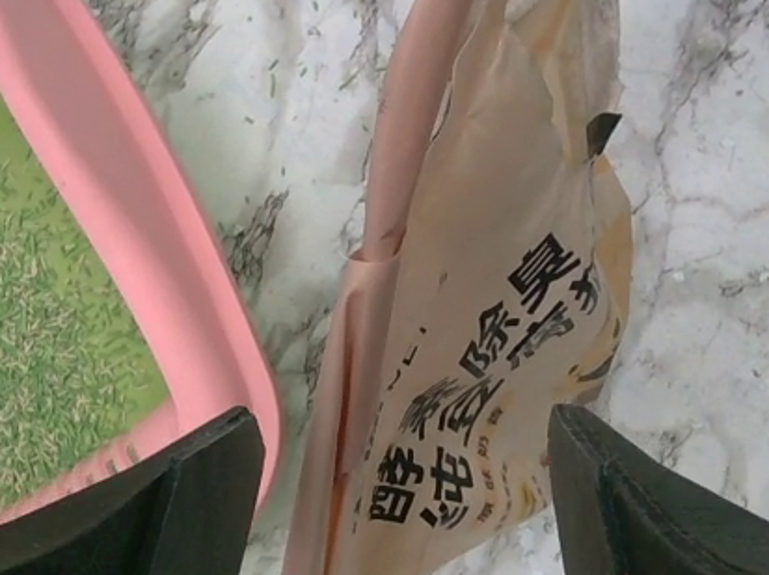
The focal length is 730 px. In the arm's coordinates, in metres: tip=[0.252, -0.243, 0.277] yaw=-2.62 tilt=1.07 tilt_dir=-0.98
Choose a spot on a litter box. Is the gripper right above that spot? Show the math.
Litter box: pixel (41, 313)
Going straight down, the gripper lands at: (447, 439)
Gap right in the image ≈ -0.264 m
Gap up in the image ≈ 0.084 m
Image right, in the arm's axes = (cos(yaw), sin(yaw)) = (cos(-2.62), sin(-2.62)) = (-0.867, -0.498)
Image up, in the arm's axes = (-sin(yaw), cos(yaw)) = (0.498, -0.867)
Move = gap right × image right + gap up × image up = -0.264 × (-0.867, -0.498) + 0.084 × (0.498, -0.867) = (0.271, 0.059) m
Target = tip + move = (0.252, -0.243) + (0.271, 0.059) = (0.523, -0.184) m
Distance to move = √(0.271² + 0.059²) = 0.277 m
Lined up (within 0.02 m)? 0.277 ≥ 0.02, so no
